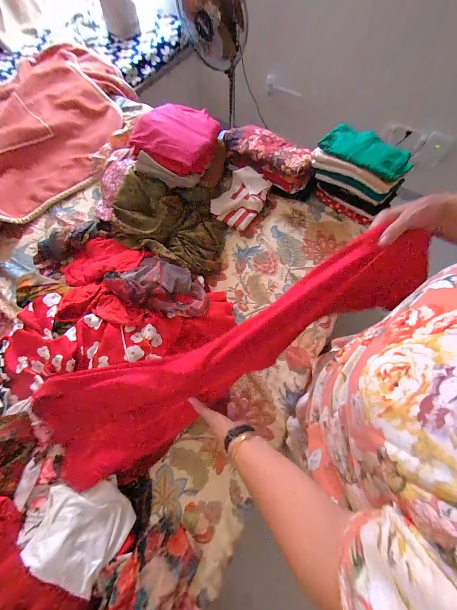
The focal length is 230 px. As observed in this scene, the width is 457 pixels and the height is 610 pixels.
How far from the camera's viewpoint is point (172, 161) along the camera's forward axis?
70.3 centimetres

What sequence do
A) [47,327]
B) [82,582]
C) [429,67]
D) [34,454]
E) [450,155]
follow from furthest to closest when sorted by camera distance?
[450,155]
[429,67]
[47,327]
[34,454]
[82,582]

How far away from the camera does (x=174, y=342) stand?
1.970 feet

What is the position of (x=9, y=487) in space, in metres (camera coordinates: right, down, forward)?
(-0.435, 0.362, 0.455)

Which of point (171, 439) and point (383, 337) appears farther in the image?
point (171, 439)

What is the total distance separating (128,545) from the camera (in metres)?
0.474

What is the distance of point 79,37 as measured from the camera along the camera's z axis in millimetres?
1189

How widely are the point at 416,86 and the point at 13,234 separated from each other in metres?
1.786

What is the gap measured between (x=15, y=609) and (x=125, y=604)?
181 mm

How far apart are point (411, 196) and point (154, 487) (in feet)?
6.034

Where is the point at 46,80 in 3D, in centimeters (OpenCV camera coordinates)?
(-75.8, -93.7, 95.7)

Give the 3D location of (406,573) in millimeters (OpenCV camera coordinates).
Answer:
(108, 162, 139)

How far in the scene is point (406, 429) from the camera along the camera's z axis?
171mm

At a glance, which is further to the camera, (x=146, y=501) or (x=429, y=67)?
(x=429, y=67)

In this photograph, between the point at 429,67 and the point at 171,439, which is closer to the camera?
the point at 171,439

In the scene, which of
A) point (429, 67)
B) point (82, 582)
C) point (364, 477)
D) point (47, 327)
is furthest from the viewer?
point (429, 67)

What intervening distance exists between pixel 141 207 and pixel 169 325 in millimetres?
392

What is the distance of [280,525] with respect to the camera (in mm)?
301

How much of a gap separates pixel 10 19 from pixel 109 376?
72.16 inches

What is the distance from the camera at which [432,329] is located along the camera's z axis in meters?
0.204

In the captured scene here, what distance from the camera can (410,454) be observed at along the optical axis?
0.531 ft

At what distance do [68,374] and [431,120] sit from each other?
1896 millimetres

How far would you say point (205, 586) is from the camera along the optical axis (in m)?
0.470
